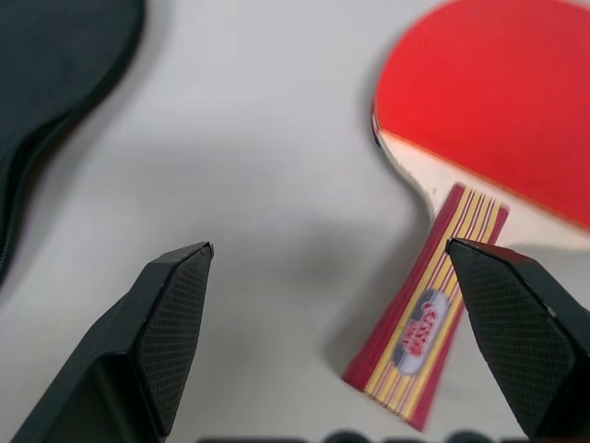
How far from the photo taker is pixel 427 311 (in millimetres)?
145

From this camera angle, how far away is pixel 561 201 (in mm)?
172

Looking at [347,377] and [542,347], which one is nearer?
[542,347]

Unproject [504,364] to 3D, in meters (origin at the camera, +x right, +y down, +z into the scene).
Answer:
(0.046, 0.031, 0.078)

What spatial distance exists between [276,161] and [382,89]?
0.227 feet

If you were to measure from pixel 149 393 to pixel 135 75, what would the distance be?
0.622 ft

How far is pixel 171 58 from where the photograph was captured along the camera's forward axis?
20.9 centimetres

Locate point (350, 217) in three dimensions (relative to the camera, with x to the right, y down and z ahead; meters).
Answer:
(0.030, -0.002, 0.180)

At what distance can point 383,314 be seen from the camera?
0.15m

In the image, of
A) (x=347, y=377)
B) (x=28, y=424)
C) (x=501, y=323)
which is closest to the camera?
(x=28, y=424)

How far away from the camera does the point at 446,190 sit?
172mm

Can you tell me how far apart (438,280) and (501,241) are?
39 millimetres

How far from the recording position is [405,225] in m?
0.18

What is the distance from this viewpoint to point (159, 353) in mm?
68

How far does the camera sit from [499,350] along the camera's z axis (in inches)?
3.16

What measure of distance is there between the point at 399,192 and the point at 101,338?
156 millimetres

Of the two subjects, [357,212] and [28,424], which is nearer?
[28,424]

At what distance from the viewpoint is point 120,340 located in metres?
0.06

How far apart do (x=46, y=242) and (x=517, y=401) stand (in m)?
0.19

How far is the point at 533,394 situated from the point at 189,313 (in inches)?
2.87

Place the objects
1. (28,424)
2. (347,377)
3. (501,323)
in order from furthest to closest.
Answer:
(347,377) → (501,323) → (28,424)

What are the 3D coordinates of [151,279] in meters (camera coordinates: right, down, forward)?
(-0.028, 0.012, 0.075)

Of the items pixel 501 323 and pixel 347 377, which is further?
pixel 347 377
